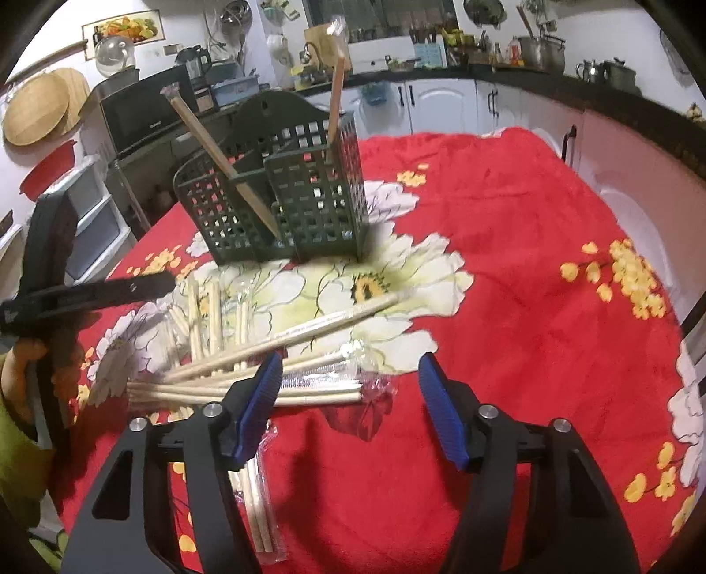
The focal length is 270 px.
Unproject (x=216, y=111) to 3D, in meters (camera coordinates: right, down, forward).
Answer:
(-0.681, -0.907, 1.033)

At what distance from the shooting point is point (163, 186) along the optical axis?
1050 mm

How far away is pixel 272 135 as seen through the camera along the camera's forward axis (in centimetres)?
23.9

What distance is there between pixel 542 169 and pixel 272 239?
0.379 meters

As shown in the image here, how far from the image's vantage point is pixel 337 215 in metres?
0.219

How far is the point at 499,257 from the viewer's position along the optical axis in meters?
0.197

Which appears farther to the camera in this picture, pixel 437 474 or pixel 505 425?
pixel 437 474

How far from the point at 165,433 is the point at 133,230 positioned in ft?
3.954

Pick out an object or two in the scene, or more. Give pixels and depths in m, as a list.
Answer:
- red floral cloth (529, 265): 0.180 m

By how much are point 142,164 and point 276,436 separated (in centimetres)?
155.0

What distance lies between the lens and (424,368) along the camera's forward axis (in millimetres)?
113

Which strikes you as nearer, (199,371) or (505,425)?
(505,425)

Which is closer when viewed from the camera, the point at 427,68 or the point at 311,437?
the point at 311,437

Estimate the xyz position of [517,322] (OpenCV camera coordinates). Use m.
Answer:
(0.110, 0.022, 0.154)

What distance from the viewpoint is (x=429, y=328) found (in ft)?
0.554

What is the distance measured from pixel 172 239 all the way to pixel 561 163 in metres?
0.655

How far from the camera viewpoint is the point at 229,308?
0.224 m

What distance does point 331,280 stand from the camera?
8.81 inches
